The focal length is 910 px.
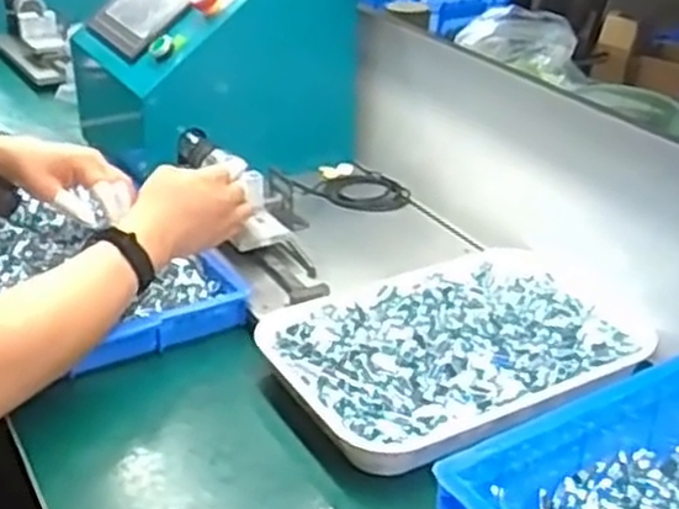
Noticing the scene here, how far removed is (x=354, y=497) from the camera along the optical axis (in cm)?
72.9

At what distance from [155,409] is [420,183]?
1.781 feet

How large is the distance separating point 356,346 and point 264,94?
452mm

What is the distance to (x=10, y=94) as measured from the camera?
61.48 inches

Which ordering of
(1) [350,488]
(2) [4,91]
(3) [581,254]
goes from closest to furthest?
(1) [350,488]
(3) [581,254]
(2) [4,91]

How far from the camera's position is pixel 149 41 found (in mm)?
1129

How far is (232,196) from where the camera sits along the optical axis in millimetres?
950

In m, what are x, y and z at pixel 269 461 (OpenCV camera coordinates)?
(-0.060, 0.177, 0.772)

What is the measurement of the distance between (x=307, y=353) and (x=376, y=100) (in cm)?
50.7

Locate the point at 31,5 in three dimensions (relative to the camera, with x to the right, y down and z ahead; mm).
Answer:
(-560, -453, 1677)

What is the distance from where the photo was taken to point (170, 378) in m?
0.87

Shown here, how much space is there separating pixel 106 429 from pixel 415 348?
0.941 feet

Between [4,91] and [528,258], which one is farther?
[4,91]

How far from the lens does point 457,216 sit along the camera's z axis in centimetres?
119.2

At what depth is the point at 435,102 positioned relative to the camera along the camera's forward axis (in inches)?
45.88

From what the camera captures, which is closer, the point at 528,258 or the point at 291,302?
the point at 291,302

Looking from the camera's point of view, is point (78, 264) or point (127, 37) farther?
point (127, 37)

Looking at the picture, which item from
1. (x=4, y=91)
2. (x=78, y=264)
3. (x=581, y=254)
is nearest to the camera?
(x=78, y=264)

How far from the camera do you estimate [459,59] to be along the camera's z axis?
1.11 m

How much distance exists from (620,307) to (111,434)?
20.62 inches

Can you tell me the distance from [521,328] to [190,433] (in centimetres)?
32.8

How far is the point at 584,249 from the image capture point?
1.01 meters

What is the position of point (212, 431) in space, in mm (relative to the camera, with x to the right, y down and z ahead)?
(-112, 158, 806)
